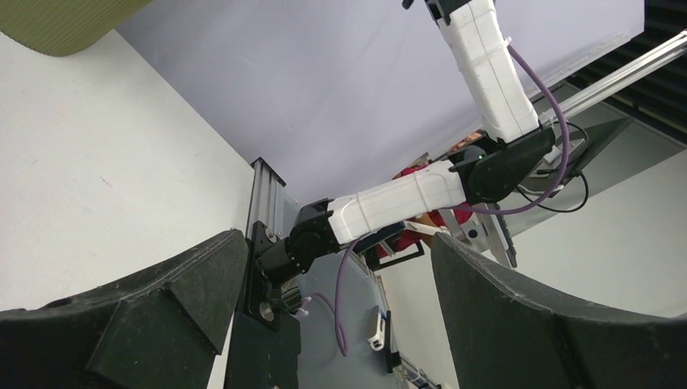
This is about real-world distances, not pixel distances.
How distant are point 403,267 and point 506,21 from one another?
7.046 ft

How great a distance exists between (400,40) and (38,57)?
0.60m

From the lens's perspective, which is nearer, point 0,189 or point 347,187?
point 0,189

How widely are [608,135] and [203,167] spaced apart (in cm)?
75.2

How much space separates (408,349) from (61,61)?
2381mm

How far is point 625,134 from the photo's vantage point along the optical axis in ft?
8.40

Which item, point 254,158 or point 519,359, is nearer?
point 519,359

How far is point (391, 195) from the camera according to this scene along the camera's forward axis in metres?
0.51

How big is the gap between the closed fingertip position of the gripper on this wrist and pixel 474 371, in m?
0.07

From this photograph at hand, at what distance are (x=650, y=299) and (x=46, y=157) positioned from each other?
8.584ft

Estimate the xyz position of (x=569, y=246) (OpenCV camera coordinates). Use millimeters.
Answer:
(1454, 316, 2286)

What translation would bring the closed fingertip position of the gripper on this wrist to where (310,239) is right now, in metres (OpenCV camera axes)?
(-0.051, 0.044, 0.375)

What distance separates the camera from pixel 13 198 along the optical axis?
29.6 centimetres

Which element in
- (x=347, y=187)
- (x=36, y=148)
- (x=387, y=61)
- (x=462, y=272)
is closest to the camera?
(x=462, y=272)

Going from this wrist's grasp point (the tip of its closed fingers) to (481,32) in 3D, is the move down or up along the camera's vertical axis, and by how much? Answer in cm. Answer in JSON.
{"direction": "up", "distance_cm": 21.2}

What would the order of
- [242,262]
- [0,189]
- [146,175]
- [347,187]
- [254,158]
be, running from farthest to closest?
1. [347,187]
2. [254,158]
3. [146,175]
4. [0,189]
5. [242,262]

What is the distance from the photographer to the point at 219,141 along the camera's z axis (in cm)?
68.3

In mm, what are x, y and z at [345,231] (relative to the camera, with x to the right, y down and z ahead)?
(-4, 48, 522)

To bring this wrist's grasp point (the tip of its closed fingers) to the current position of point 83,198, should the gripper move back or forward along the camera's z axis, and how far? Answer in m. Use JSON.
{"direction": "forward", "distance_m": 0.205}

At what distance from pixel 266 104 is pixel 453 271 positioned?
699 millimetres

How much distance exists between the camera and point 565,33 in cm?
81.7

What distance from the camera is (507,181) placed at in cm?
48.0

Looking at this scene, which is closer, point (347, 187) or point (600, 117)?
point (347, 187)

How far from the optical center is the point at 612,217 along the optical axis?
226.7 cm

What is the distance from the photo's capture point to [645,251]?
6.829 ft

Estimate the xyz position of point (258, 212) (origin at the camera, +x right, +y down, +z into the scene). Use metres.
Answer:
(-0.171, 0.027, 0.665)

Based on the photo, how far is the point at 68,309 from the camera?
6.6 cm
